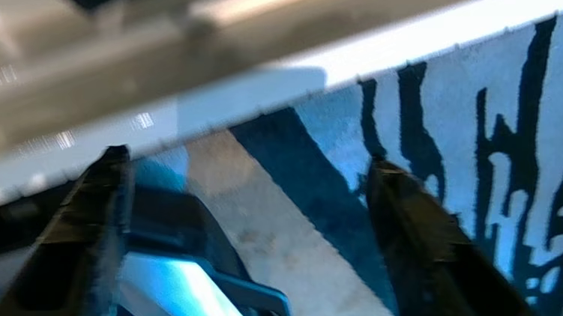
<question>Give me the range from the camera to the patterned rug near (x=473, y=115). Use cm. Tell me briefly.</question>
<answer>75.7 cm.</answer>
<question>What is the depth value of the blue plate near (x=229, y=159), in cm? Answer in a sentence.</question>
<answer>This photo doesn't show any blue plate.</answer>
